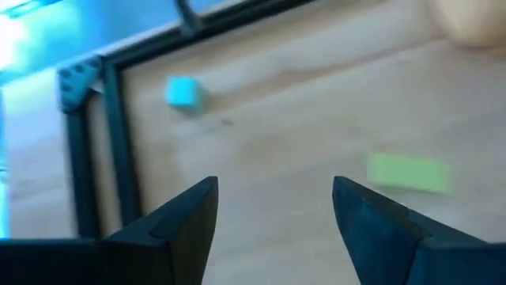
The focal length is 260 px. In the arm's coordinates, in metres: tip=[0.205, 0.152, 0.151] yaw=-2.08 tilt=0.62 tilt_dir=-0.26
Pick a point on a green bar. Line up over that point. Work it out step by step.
Green bar: pixel (408, 172)
Spot straight below the gripper: (292, 202)
Offset right in the image ~ 0.118 m
Offset up in the image ~ 0.029 m
Image right, in the arm's axes = (cos(yaw), sin(yaw)) = (cos(-2.08), sin(-2.08)) = (-0.487, -0.873)
Image up, in the arm's axes = (-sin(yaw), cos(yaw)) = (0.873, -0.487)
Move = offset right * image right + offset up * image up = 0.118 * (-0.487, -0.873) + 0.029 * (0.873, -0.487) = (-0.032, -0.117) m
New position = tip + move = (0.205, 0.152) + (-0.032, -0.117) = (0.173, 0.035) m
Distance to move = sqrt((-0.032)**2 + (-0.117)**2) = 0.121 m
Lined up to begin with (within 0.02 m)? 0.121 >= 0.02, so no
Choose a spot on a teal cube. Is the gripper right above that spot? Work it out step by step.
Teal cube: pixel (182, 93)
Spot straight below the gripper: (292, 202)
Offset right in the image ~ -0.118 m
Offset up in the image ~ 0.119 m
Image right, in the arm's axes = (cos(yaw), sin(yaw)) = (cos(-2.08), sin(-2.08)) = (-0.487, -0.873)
Image up, in the arm's axes = (-sin(yaw), cos(yaw)) = (0.873, -0.487)
Move = offset right * image right + offset up * image up = -0.118 * (-0.487, -0.873) + 0.119 * (0.873, -0.487) = (0.161, 0.045) m
New position = tip + move = (0.205, 0.152) + (0.161, 0.045) = (0.366, 0.197) m
Distance to move = sqrt(0.161**2 + 0.045**2) = 0.167 m
Lined up (within 0.02 m)? 0.167 >= 0.02, so no
